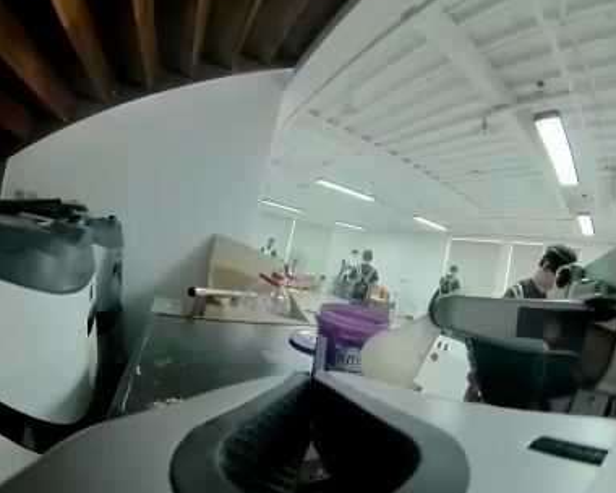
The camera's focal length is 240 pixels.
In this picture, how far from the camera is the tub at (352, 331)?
456 mm
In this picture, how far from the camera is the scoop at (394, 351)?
174 mm
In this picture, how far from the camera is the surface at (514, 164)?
2361 mm
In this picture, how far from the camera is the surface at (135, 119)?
1240 mm
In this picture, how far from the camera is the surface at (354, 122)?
2570 mm
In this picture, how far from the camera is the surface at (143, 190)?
1347 mm
